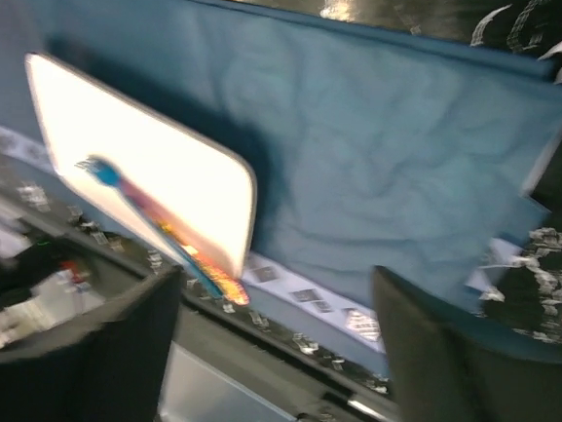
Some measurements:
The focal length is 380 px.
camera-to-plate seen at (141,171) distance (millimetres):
371
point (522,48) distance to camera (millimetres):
176
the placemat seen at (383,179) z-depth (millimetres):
249
